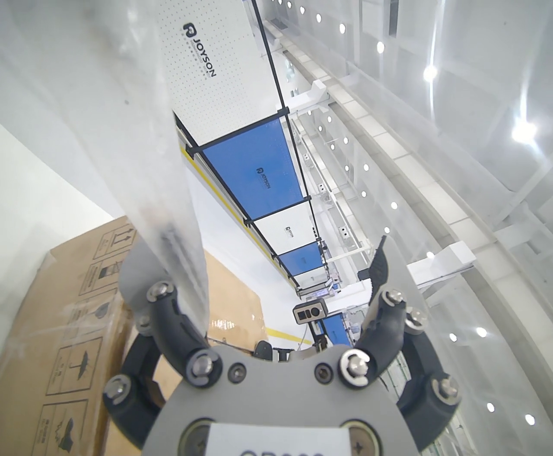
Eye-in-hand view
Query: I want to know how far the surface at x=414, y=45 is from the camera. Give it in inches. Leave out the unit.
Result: 155.0
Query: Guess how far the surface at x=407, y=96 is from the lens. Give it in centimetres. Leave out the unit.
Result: 479.6
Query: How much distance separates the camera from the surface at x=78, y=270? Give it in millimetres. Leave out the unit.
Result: 195
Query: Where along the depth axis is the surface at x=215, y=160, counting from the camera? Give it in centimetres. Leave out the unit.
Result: 232.7
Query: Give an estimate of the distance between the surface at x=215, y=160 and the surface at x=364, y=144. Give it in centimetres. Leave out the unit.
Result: 563.0
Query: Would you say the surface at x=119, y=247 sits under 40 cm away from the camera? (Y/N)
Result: Y
